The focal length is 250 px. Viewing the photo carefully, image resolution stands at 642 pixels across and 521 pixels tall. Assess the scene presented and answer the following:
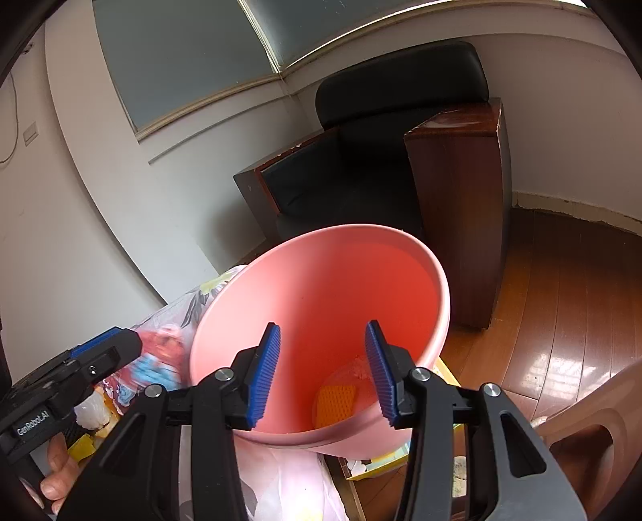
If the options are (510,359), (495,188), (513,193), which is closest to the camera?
(495,188)

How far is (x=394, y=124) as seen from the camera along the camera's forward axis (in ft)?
2.687

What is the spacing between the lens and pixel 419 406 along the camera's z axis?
63mm

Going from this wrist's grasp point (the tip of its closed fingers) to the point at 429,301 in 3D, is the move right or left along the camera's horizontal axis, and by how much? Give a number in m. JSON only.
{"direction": "right", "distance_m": 0.082}

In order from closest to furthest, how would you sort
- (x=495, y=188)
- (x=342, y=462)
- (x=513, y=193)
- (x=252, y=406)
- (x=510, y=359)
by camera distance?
(x=252, y=406) → (x=342, y=462) → (x=495, y=188) → (x=510, y=359) → (x=513, y=193)

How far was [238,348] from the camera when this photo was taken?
0.239 meters

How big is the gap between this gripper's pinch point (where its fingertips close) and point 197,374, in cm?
11.9

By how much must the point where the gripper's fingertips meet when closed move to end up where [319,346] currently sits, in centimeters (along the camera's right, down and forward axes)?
(-0.4, 7.3, 18.9)

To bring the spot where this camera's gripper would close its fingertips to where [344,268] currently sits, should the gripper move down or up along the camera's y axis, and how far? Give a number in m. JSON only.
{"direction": "up", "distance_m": 0.032}

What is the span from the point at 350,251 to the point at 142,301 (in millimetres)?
1101

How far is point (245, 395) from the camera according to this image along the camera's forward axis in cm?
7.0

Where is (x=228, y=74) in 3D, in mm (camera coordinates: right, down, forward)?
(-533, -1076, 1019)

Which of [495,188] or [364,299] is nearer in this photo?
[364,299]

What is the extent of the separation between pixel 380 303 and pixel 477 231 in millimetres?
308

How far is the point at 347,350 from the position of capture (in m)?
0.330

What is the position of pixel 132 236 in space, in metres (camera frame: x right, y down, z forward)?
(-0.753, -0.112, 0.764)

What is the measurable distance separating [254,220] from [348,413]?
4.185ft

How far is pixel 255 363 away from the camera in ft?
0.281

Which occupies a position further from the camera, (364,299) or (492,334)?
(492,334)

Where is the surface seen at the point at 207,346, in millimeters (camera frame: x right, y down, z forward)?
(-107, 76, 204)

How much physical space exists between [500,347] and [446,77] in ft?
2.947

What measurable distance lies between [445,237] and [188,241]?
0.948m

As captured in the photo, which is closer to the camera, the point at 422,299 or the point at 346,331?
the point at 422,299

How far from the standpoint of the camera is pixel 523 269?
0.657m

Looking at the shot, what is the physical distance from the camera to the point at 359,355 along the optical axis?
33.2cm

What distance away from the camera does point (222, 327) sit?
235 mm

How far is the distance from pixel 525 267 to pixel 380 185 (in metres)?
0.604
